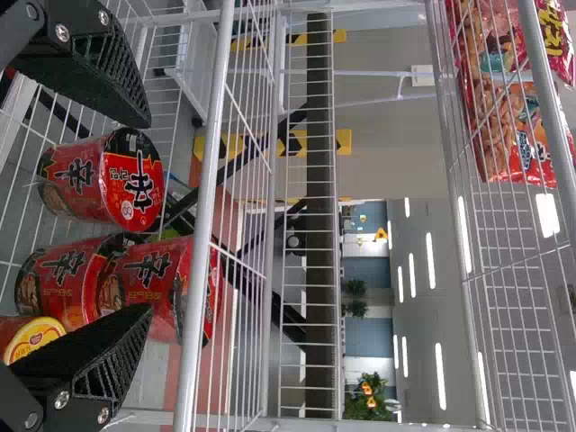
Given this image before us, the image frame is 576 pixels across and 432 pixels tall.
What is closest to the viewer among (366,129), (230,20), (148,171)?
(230,20)

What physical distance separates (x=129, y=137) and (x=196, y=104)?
4.097 ft

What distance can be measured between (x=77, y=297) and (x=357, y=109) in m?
1.537

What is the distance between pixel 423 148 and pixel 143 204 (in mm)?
1430

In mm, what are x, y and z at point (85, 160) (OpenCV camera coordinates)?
(-243, -63, 416)

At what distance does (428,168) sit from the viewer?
184.1cm

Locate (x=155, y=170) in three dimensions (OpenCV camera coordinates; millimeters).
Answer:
(-200, -64, 517)

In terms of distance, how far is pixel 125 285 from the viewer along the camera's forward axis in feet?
1.314

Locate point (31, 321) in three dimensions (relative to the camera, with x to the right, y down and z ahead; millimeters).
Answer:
(-270, 112, 365)

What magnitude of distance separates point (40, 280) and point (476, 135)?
546mm

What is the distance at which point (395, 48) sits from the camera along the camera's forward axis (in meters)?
1.750

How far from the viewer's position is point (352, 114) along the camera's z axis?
169.3 cm

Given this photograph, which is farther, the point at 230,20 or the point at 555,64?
the point at 555,64

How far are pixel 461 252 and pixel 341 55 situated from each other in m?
1.573

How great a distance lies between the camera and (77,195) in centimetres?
42.1

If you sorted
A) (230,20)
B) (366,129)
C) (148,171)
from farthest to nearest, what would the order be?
(366,129) → (148,171) → (230,20)

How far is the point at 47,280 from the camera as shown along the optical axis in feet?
1.330

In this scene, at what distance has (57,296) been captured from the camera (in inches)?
15.60

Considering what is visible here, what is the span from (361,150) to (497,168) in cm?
129.4

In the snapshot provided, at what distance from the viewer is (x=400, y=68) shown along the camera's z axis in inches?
67.37

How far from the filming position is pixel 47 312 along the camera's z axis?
399 mm

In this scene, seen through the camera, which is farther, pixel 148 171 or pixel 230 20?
pixel 148 171
